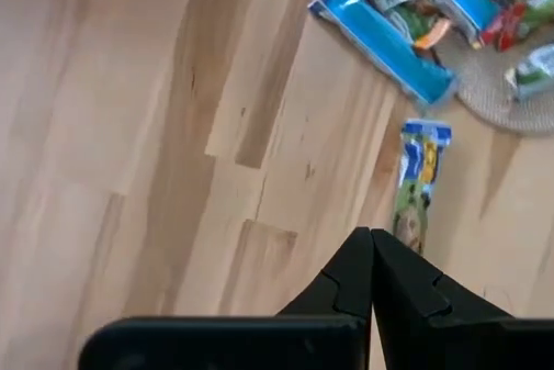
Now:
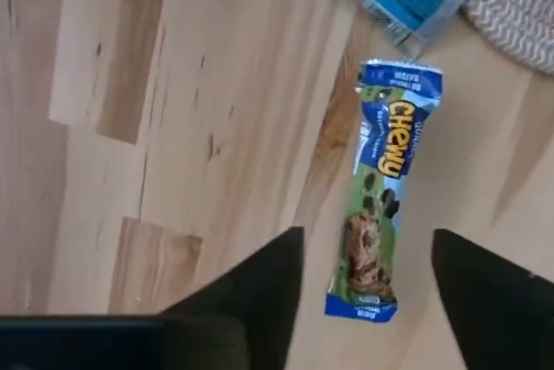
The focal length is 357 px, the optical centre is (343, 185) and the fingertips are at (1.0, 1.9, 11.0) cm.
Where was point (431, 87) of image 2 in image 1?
[445, 134]
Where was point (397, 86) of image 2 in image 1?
[425, 134]
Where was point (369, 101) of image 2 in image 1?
[409, 142]
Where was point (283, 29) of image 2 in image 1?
[356, 101]
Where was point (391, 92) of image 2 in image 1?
[422, 137]
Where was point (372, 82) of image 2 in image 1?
[411, 131]
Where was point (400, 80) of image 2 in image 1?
[426, 131]
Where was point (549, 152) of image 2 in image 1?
[507, 174]
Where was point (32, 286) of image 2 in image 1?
[172, 272]
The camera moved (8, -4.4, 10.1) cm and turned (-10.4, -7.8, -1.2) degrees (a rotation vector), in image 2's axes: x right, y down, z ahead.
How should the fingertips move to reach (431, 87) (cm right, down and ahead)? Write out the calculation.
Same point in image 1: (445, 134)
Lens distortion: small
Without the rotation = (445, 134) rotated by (10.4, 7.8, 1.2) degrees = (508, 64)
Disparity in x = 508 - 431 = 77 px
Pixels from centre = 508 - 343 = 165 px
Depth = (focal length · move right - pixels from centre · move ahead) / disparity = (357 · 8 - 165 · 10.1) / 77 = (2856 - 1666.5) / 77 = 1189.5 / 77 = 15.4 cm
Right of the camera = (x - centre x) · depth / focal length = (431 - 343) · 15.4 / 357 = 3.8 cm
Down from the camera = (y - centre y) · depth / focal length = (87 - 185) · 15.4 / 357 = -4.2 cm
From the fingertips = (right, down, depth) - fingertips = (3.8, -4.2, 15.4) - (1.0, 1.9, 11.0) = (2.8, -6.1, 4.4) cm
If I closed now, would that point be between the fingertips? no
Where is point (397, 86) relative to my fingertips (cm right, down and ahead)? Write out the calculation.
Same point in image 1: (425, 134)
Lens distortion: small
Without the rotation = (425, 134) rotated by (10.4, 7.8, 1.2) degrees = (485, 64)
Disparity in x = 485 - 397 = 88 px
Pixels from centre = 485 - 343 = 142 px
Depth = (focal length · move right - pixels from centre · move ahead) / disparity = (357 · 8 - 142 · 10.1) / 88 = (2856 - 1434.2) / 88 = 1421.8 / 88 = 16.2 cm
Right of the camera = (x - centre x) · depth / focal length = (397 - 343) · 16.2 / 357 = 2.5 cm
Down from the camera = (y - centre y) · depth / focal length = (86 - 185) · 16.2 / 357 = -4.5 cm
From the fingertips = (right, down, depth) - fingertips = (2.5, -4.5, 16.2) - (1.0, 1.9, 11.0) = (1.5, -6.4, 5.2) cm
If I closed now, would that point be between the fingertips? no
